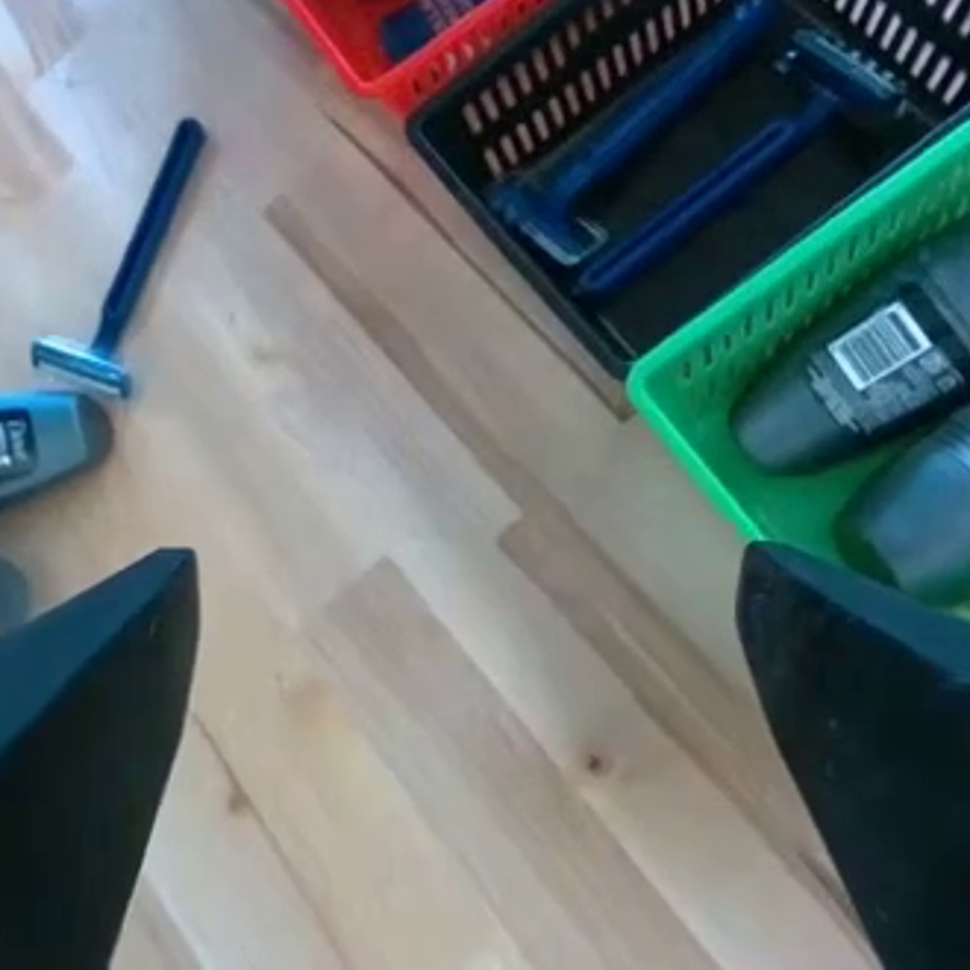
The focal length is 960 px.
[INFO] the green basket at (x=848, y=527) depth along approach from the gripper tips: 14 centimetres.
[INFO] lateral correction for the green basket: Right.
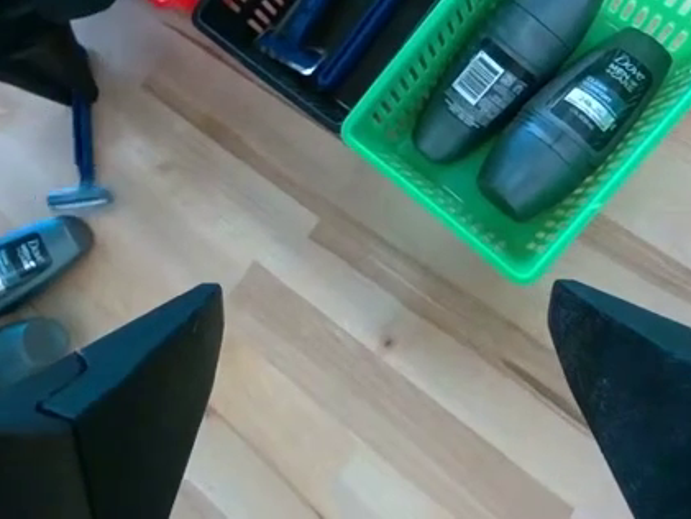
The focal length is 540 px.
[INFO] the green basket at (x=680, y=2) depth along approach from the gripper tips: 16 centimetres.
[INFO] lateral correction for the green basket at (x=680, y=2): Right.
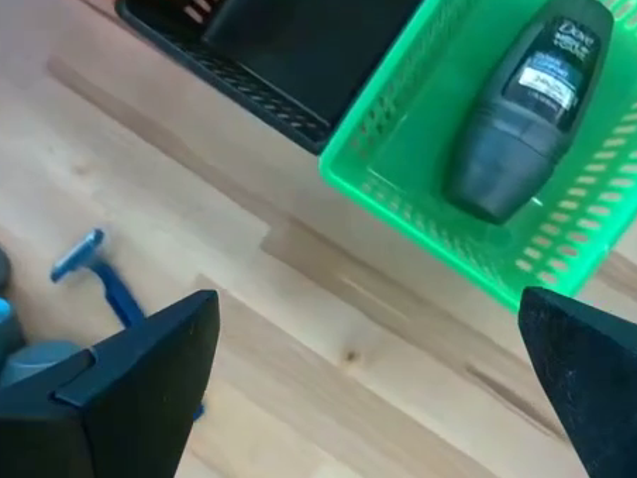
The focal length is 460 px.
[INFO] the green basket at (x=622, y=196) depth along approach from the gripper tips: 8 centimetres.
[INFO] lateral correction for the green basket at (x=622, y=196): Right.
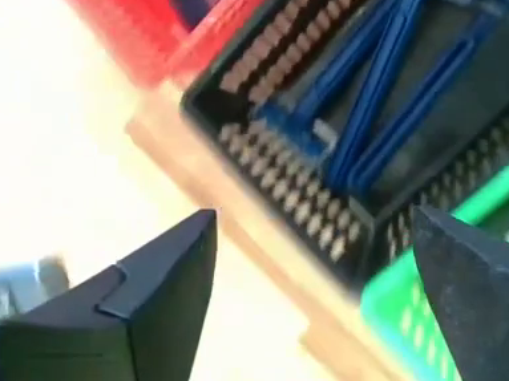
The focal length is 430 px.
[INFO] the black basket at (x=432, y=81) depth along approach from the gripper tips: 10 centimetres.
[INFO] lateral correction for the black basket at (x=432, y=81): Right.
